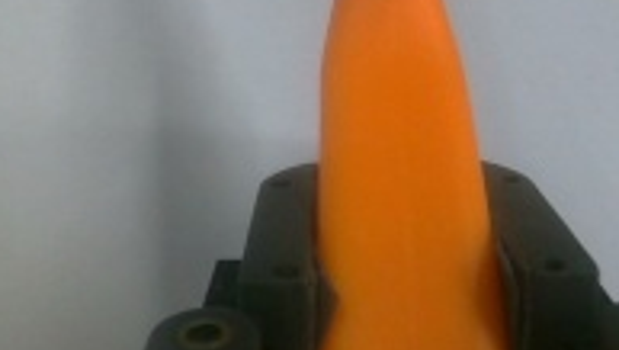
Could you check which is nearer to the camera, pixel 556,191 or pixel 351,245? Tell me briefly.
Pixel 351,245, I think.
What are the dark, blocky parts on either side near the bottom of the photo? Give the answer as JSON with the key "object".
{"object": "gripper jaws"}
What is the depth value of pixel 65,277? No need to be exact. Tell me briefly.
13cm from the camera.
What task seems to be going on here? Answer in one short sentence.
A gripper seems to be holding an object between its jaws.
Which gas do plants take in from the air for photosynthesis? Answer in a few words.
Carbon dioxide.
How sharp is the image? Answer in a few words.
Soft and somewhat blurry.
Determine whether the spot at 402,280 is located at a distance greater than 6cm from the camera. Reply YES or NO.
YES
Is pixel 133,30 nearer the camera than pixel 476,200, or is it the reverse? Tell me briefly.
Looks like pixel 476,200.
